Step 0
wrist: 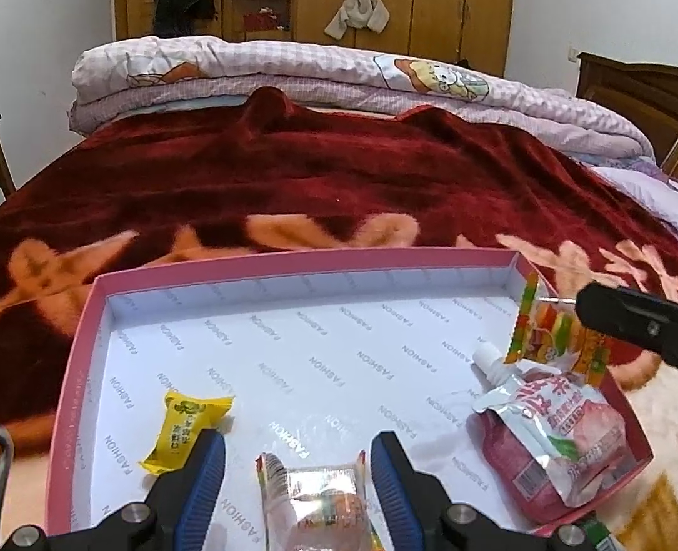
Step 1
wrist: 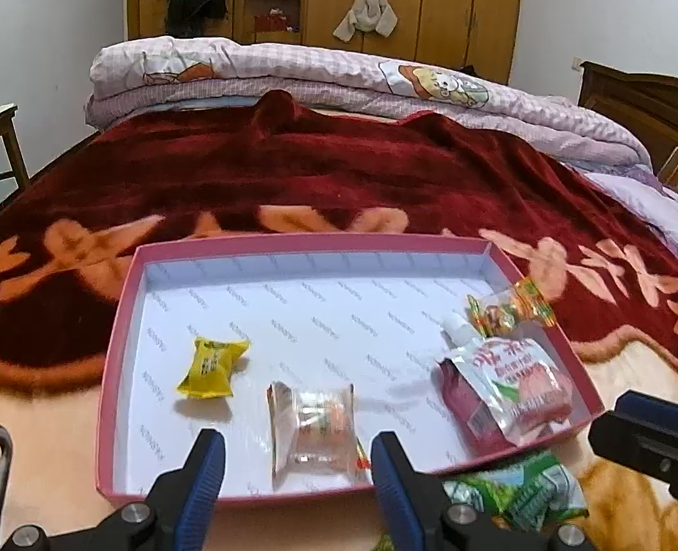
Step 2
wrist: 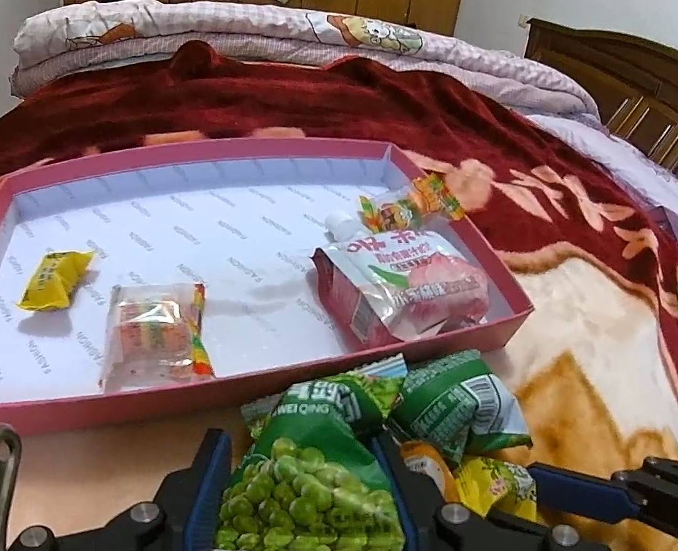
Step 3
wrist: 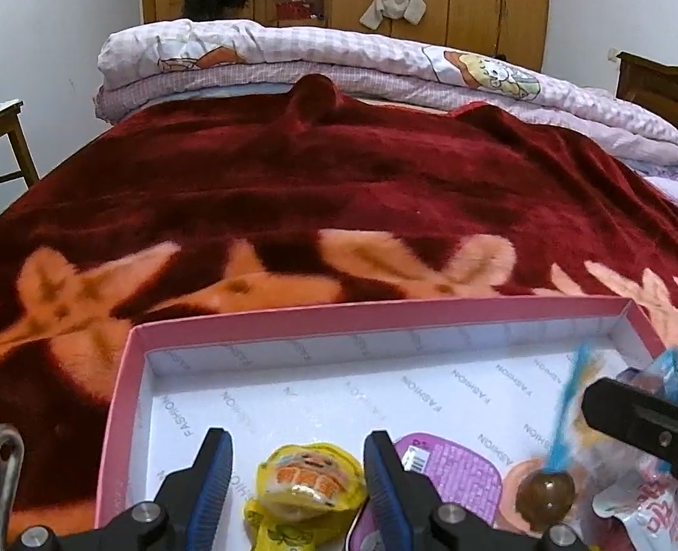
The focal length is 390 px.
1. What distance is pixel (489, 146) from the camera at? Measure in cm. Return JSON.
{"answer_cm": 56.0}
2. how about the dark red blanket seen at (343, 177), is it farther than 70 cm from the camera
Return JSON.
{"answer": false}
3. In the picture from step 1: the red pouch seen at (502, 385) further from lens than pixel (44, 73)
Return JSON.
{"answer": false}
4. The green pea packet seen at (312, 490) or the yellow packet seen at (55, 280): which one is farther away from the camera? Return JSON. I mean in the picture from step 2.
{"answer": "yellow packet"}
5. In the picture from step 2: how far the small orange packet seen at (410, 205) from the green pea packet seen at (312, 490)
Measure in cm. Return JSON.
{"answer_cm": 18.2}
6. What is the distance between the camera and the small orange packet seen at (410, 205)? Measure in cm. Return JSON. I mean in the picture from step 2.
{"answer_cm": 22.8}
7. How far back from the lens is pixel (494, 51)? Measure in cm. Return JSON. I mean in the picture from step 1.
{"answer_cm": 244.4}
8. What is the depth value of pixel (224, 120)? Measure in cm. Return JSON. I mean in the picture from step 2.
{"answer_cm": 37.3}
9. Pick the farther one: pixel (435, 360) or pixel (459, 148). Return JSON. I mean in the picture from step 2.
{"answer": "pixel (459, 148)"}
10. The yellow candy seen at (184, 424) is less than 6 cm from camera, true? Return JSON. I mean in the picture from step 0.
{"answer": false}
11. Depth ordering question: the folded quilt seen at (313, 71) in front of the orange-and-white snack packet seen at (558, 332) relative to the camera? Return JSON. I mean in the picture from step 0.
{"answer": false}
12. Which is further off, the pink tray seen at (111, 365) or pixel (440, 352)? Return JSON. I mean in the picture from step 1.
{"answer": "pixel (440, 352)"}
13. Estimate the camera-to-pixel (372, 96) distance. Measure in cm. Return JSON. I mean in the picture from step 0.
{"answer_cm": 90.8}
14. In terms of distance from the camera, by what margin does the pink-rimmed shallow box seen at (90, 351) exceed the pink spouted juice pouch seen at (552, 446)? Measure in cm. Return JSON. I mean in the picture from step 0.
{"answer_cm": 2.5}
